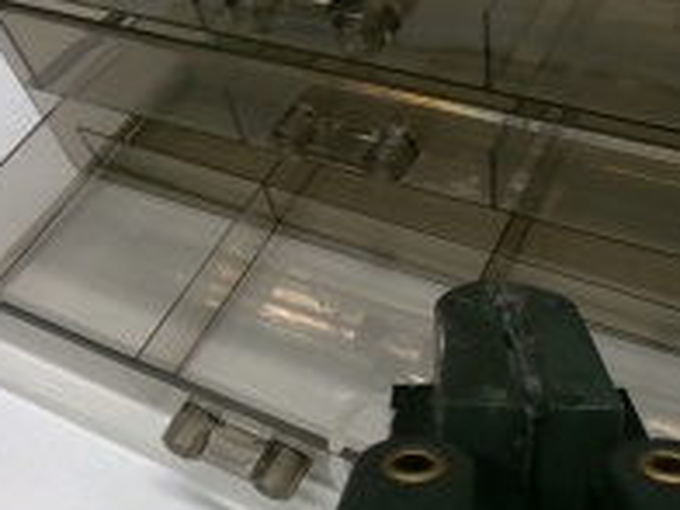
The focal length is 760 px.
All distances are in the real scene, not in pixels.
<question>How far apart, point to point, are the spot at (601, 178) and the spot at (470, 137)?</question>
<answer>Around 3.0 centimetres.</answer>
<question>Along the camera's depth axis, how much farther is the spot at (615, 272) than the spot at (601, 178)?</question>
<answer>Around 4.6 centimetres.</answer>
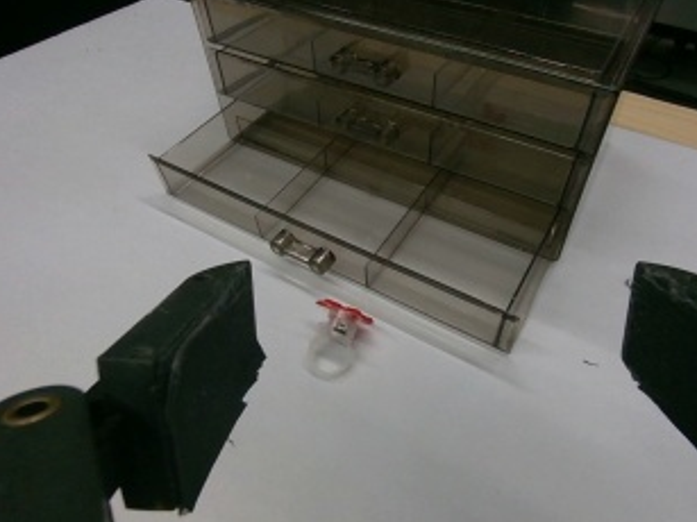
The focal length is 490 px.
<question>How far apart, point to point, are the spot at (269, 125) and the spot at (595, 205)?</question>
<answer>Around 21.3 centimetres.</answer>
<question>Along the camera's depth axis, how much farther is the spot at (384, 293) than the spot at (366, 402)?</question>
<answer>Around 3.4 centimetres.</answer>
